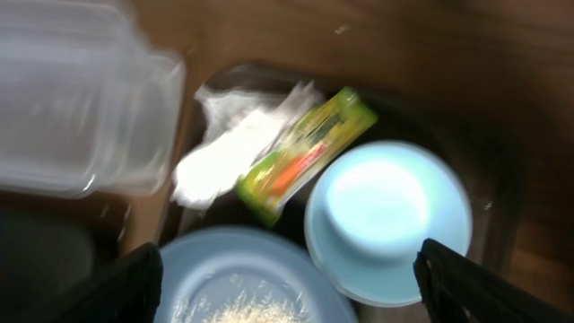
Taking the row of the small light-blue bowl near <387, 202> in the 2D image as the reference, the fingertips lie below it.
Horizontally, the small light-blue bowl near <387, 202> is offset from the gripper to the right.
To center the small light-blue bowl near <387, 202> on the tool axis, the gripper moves 9.3 cm right and 7.3 cm down.
